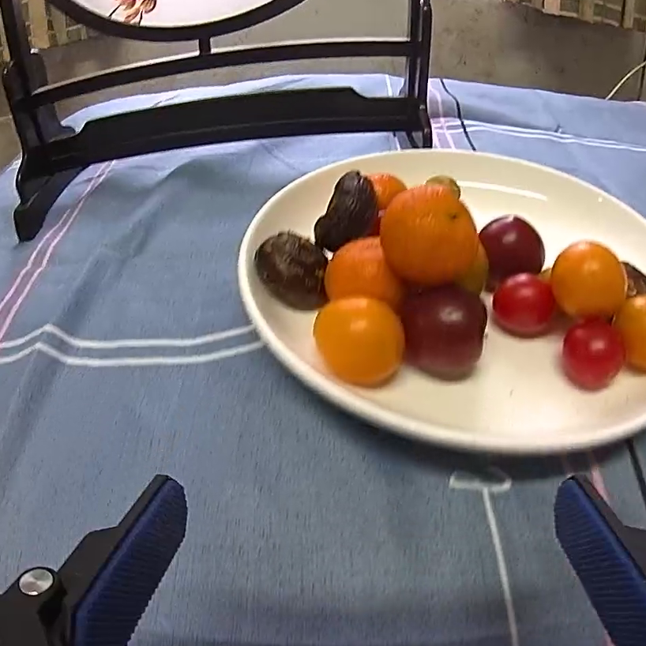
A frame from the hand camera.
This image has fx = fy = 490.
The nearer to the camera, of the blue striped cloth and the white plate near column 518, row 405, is the blue striped cloth.
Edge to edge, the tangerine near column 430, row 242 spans 3.9 centimetres.
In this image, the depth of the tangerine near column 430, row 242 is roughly 19.2 centimetres.
